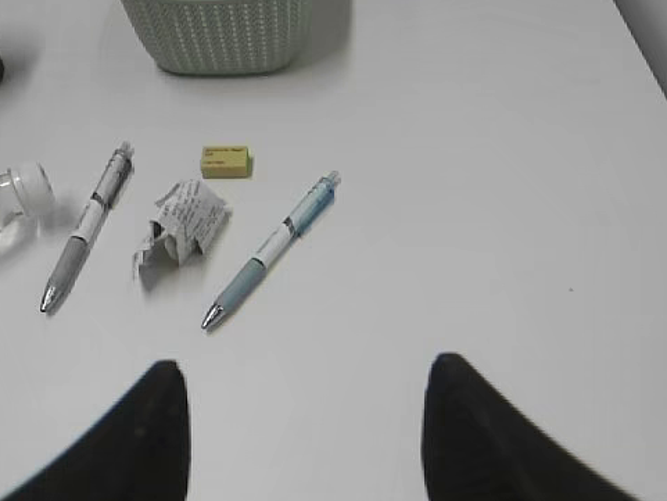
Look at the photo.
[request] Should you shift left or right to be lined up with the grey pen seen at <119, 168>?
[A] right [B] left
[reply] B
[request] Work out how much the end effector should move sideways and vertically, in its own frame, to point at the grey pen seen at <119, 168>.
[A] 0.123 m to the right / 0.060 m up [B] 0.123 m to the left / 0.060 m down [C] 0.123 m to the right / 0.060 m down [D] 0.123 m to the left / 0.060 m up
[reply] B
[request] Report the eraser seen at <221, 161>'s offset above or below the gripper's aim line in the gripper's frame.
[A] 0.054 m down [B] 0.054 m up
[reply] A
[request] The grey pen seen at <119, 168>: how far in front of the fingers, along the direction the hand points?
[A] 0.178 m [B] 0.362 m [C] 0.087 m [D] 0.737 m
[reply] B
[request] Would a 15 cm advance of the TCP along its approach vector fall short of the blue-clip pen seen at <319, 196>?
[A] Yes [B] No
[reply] A
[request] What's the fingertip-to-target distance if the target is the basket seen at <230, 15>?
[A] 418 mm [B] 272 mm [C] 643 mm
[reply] A
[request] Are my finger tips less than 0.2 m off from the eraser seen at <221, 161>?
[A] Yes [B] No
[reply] B
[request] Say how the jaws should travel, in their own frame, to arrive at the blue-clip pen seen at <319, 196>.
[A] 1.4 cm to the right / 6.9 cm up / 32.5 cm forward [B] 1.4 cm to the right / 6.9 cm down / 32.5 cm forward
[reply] B
